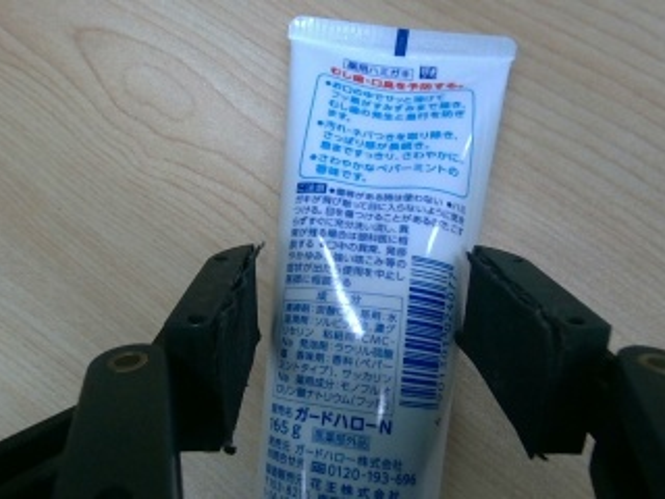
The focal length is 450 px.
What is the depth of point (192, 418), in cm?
7.2
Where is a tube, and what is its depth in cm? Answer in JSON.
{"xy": [395, 88], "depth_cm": 12.0}
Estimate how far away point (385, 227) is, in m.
0.103
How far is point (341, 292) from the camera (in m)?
0.098
